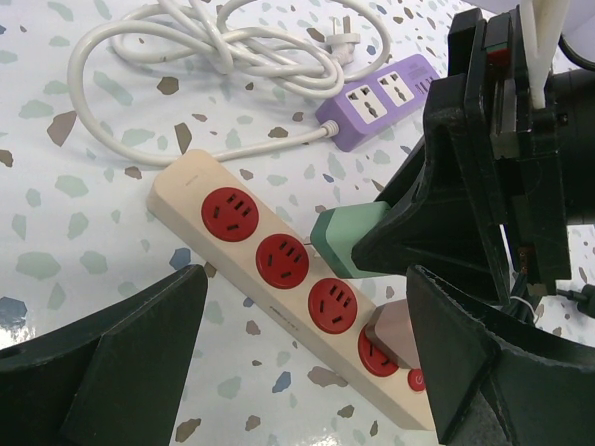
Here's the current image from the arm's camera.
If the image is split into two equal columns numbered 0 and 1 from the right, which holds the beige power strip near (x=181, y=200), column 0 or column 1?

column 1

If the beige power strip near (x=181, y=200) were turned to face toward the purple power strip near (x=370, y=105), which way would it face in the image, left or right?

right

